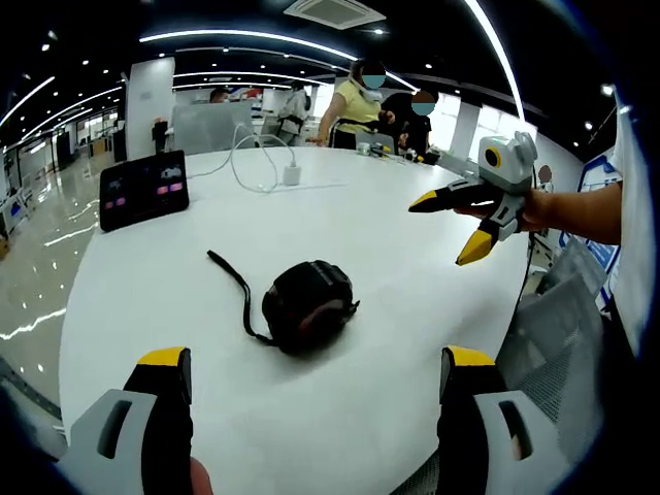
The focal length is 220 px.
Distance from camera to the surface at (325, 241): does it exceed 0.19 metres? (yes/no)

yes

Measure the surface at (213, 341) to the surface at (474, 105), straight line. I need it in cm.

571.8 centimetres

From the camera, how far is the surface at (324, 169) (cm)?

79.9 centimetres

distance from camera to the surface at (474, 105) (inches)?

125.1 inches

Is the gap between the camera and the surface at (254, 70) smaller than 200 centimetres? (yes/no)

no

